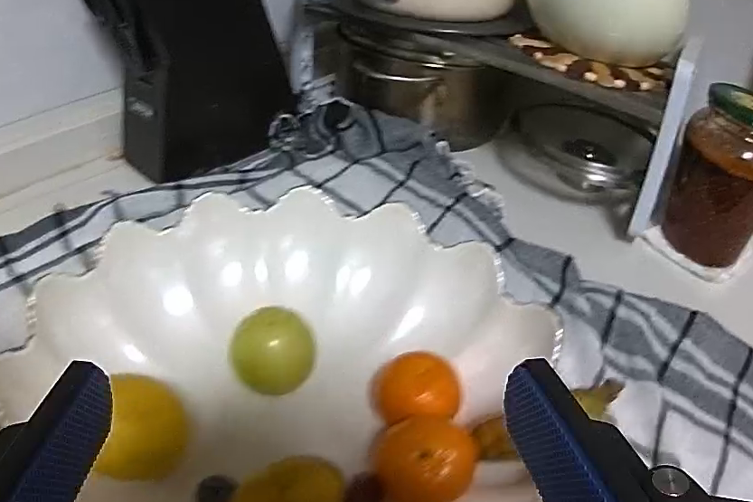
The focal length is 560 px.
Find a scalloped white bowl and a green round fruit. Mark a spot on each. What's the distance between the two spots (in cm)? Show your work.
Scalloped white bowl: pixel (161, 305), depth ≈ 33.2 cm
Green round fruit: pixel (271, 349), depth ≈ 28.5 cm
Offset across the image ≈ 7.3 cm
Depth offset = 33.2 - 28.5 = 4.7 cm
Straight-line distance = sqrt(offset across the image^2 + depth offset^2) = sqrt(7.3^2 + 4.7^2) = 8.7 cm
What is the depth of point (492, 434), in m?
0.235
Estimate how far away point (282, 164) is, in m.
0.518
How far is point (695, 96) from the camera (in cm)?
39.0
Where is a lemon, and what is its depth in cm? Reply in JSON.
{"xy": [145, 443], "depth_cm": 22.9}
